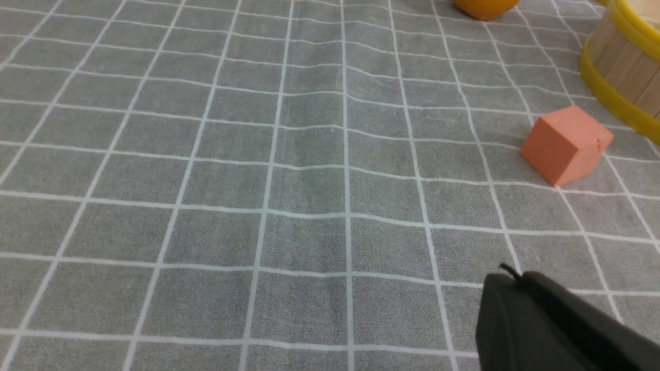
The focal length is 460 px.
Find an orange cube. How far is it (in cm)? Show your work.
Pixel: (565, 144)
Edges: (540, 174), (589, 115)
Apparent size = sqrt((589 - 540)^2 + (174 - 115)^2) = 77 px
Physical size ≈ 5.0 cm
Distance = focal length * physical size / apparent size = 460 * 5.0 / 77 = 29.9 cm
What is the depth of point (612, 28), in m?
0.392
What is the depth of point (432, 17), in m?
0.471
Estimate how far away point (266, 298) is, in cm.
23.0
